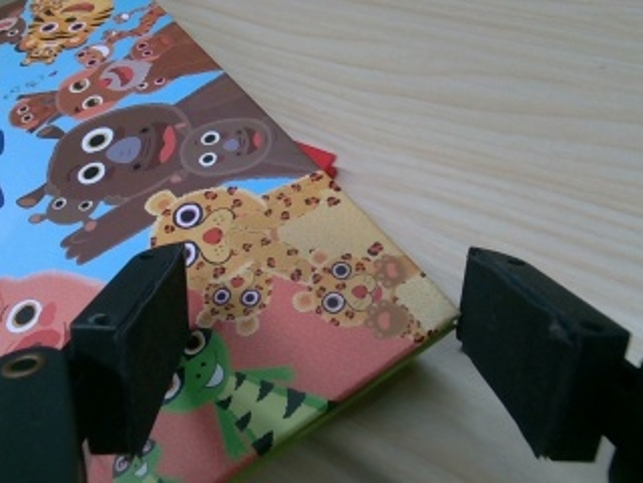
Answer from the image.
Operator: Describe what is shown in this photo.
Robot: A colorful item that looks like a children's book or box, covered in cartoon animals, lies on a pale wood-grain surface. The animals include spotted leopard-like cats, a striped green reptile and a tiger. Dark gripper fingers reach in from the lower left and right, on either side of the item's corner.
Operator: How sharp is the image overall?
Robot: Slightly soft and grainy
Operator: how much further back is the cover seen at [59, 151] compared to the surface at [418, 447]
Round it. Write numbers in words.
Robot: five centimetres
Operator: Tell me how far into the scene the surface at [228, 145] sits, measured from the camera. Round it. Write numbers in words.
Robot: fifteen centimetres
